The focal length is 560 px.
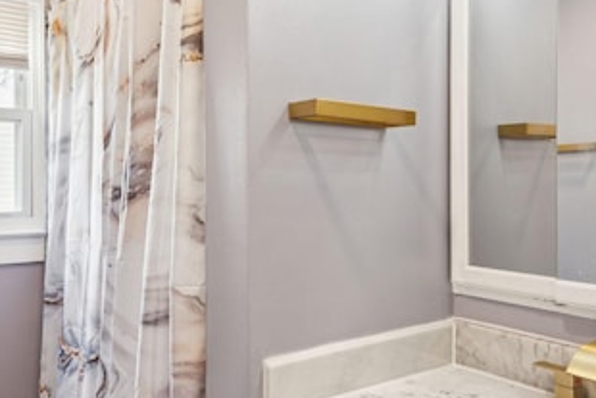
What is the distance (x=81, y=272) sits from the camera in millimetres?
1923

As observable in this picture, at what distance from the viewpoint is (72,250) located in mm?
2018

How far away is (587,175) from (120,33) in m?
1.28

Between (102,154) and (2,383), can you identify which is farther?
(2,383)

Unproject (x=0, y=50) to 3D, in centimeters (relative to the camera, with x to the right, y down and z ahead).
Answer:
(-125, -62, 231)

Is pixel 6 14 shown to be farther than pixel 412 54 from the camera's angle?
Yes

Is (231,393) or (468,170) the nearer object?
(231,393)

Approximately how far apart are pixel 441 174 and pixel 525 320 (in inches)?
15.6

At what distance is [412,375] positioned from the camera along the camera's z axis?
4.33 feet

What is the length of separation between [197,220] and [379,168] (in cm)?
43

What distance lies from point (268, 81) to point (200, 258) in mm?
424

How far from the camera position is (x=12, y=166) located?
7.84 ft

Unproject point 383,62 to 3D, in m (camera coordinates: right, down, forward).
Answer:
(0.19, -0.31, 1.27)

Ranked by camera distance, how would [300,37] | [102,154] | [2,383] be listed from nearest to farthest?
1. [300,37]
2. [102,154]
3. [2,383]

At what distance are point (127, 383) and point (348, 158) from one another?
0.88m

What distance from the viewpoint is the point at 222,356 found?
45.8 inches

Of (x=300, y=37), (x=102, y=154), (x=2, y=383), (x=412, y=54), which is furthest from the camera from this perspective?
(x=2, y=383)

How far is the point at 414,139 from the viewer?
1.35m

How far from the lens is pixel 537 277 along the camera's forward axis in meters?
1.27

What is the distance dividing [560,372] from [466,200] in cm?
44

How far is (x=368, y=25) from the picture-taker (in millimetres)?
1243

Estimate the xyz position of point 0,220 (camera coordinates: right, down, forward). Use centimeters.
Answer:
(-126, 9, 232)

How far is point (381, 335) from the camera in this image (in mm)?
1277
